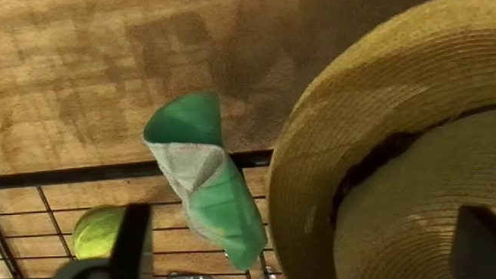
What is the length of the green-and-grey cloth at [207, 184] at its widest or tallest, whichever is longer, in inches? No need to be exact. About 6 inches, I think.
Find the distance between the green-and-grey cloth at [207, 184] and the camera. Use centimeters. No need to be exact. Looks like 46 centimeters.
